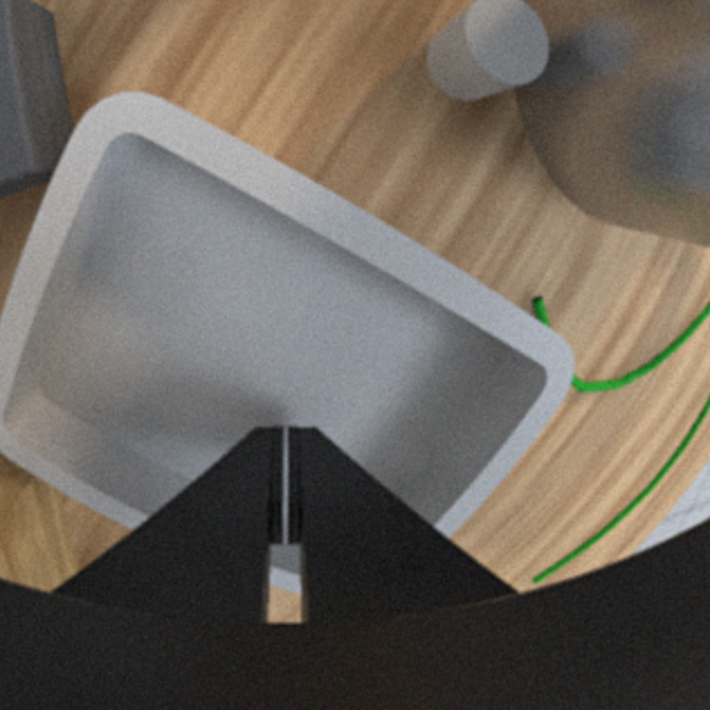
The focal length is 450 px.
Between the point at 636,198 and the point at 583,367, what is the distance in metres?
0.056

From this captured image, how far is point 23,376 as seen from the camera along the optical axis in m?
0.076

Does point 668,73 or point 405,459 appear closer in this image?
point 668,73

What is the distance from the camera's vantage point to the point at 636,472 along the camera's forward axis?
0.141 meters

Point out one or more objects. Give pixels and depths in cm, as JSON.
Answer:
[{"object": "cap", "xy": [488, 48], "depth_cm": 6.1}, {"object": "tray", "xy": [248, 331], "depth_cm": 9.3}, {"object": "mug", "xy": [681, 73], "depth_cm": 4.1}]

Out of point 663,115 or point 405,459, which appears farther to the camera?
point 405,459

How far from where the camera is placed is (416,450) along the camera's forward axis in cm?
11.2

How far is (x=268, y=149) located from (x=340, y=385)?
53 mm

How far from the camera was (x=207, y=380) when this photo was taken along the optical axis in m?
0.096

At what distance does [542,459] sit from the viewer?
126mm

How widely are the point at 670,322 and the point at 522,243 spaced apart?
6.5cm

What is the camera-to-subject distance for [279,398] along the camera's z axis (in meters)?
0.100

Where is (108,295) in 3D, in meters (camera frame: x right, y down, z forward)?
(-0.052, -0.011, 0.085)

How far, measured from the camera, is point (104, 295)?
3.34 inches

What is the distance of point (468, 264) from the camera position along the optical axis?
9.8cm

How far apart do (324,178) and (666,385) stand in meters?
0.128

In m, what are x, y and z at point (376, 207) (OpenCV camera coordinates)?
(0.005, -0.030, 0.090)
